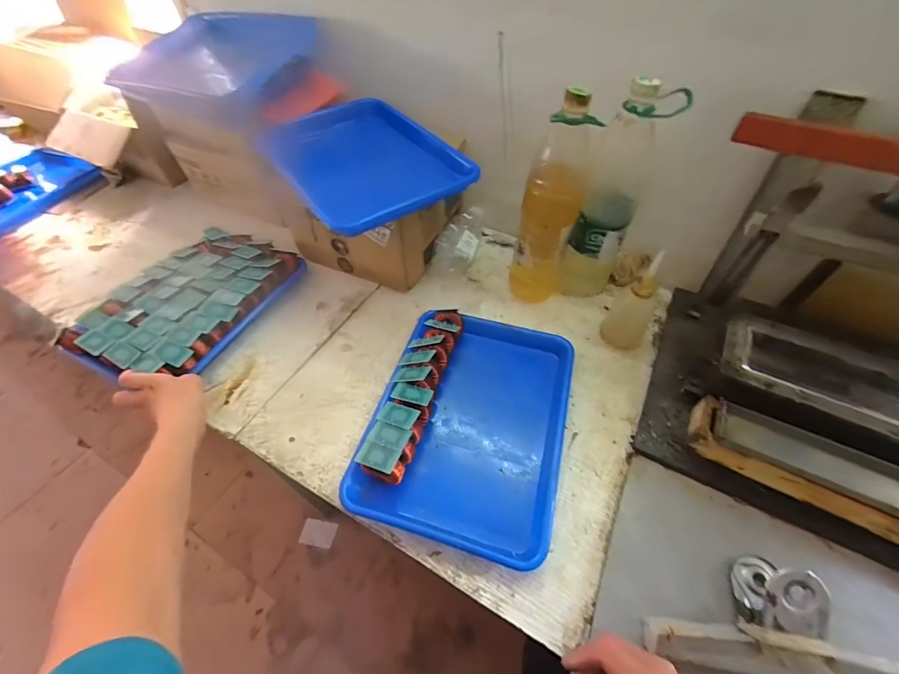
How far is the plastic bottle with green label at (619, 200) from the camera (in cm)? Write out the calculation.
Edges: (662, 84), (562, 294)
True size: about 34.9 cm
Size in pixels = sqrt((662 - 562)^2 + (294 - 84)^2) = 233 px
Focal length: about 380 px
Distance from the camera = focal length * true size / size in pixels = 380 * 34.9 / 233 = 56.9 cm
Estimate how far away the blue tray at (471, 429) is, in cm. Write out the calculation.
Edges: (509, 324), (434, 541)
True size: about 31.0 cm
Size in pixels = sqrt((509 - 434)^2 + (541 - 324)^2) = 230 px
Distance from the camera = focal length * true size / size in pixels = 380 * 31.0 / 230 = 51.2 cm
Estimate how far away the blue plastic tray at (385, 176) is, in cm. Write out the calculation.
Edges: (264, 138), (480, 175)
True size: about 34.9 cm
Size in pixels = sqrt((480 - 264)^2 + (175 - 138)^2) = 219 px
Distance from the camera = focal length * true size / size in pixels = 380 * 34.9 / 219 = 60.6 cm
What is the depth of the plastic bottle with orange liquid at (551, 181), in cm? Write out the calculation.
Edges: (585, 89), (522, 300)
True size: about 31.8 cm
Size in pixels = sqrt((585 - 522)^2 + (300 - 89)^2) = 220 px
Distance from the camera = focal length * true size / size in pixels = 380 * 31.8 / 220 = 54.9 cm
